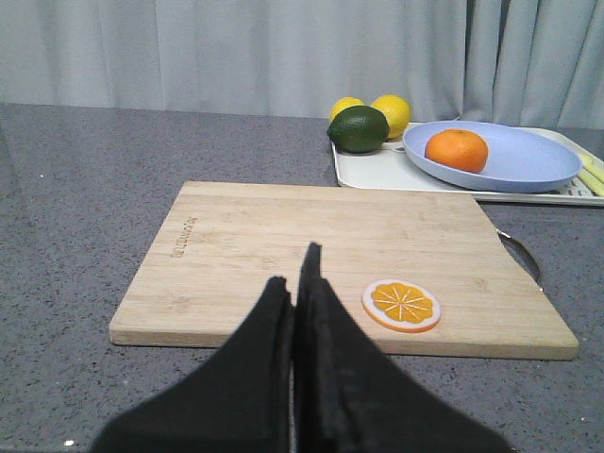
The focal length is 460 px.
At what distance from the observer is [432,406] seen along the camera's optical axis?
0.220 ft

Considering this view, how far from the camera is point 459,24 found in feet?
2.42

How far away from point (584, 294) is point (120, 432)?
1.451 ft

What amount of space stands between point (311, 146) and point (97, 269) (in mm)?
385

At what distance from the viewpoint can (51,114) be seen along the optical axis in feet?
2.56

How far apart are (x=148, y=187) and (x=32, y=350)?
0.26 meters

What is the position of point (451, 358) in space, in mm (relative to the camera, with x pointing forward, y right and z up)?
(331, 106, -108)

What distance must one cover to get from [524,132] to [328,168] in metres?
0.31

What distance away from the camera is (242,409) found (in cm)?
6.3

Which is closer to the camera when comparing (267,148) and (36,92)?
(267,148)

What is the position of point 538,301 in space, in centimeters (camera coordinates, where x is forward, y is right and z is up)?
(36.8, 18.6, -7.6)

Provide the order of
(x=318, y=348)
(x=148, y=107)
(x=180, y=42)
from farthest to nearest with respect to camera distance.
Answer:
1. (x=148, y=107)
2. (x=180, y=42)
3. (x=318, y=348)

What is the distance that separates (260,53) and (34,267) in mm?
512

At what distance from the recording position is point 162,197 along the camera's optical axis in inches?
20.85

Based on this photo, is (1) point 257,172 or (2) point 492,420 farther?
(1) point 257,172

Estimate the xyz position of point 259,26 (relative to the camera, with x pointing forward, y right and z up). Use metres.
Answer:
(0.756, -0.071, 0.291)

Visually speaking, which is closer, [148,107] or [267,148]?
[267,148]

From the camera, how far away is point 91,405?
283 millimetres

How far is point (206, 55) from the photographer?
77.8 centimetres

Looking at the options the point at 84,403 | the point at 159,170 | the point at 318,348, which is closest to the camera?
the point at 318,348

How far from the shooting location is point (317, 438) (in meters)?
0.07

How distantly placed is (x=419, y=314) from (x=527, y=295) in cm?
10.0

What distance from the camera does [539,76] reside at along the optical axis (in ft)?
2.62
